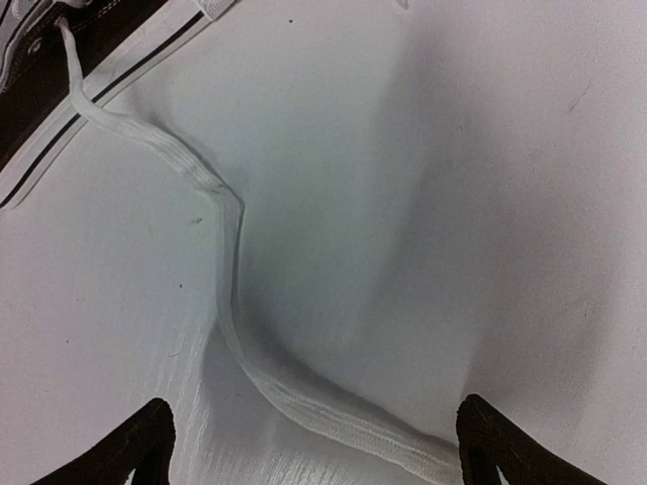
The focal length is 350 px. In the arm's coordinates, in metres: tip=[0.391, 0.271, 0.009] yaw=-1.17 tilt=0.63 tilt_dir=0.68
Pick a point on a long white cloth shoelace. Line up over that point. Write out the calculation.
Long white cloth shoelace: pixel (313, 408)
Going straight down, the gripper lands at: (330, 405)
Offset right in the picture ≈ -0.005 m
Offset up in the picture ≈ -0.002 m
Picture right, in the arm's axes = (cos(yaw), sin(yaw)) = (cos(-1.17), sin(-1.17)) = (0.390, -0.921)
Picture up, in the arm's axes = (-sin(yaw), cos(yaw)) = (0.921, 0.390)
Move = offset right · picture right + offset up · picture up = -0.005 · (0.390, -0.921) + (-0.002) · (0.921, 0.390) = (-0.004, 0.004) m
Target = tip + move = (0.391, 0.271) + (-0.004, 0.004) = (0.387, 0.275) m
Distance to move = √((-0.004)² + 0.004²) = 0.006 m
Lined up before moving (within 0.02 m)? 0.006 < 0.02, so yes
